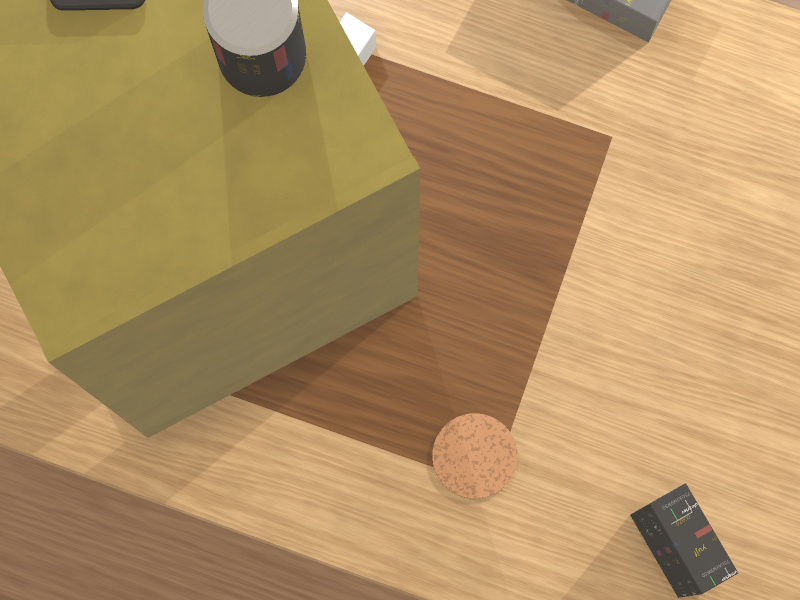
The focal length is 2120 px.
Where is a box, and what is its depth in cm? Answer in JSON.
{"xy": [684, 543], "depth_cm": 193.2}
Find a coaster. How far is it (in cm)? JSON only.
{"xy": [474, 455], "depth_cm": 211.8}
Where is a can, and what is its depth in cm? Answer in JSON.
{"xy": [257, 43], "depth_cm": 145.3}
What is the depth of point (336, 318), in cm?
202.0
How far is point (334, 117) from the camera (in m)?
1.570
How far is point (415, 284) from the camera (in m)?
2.069
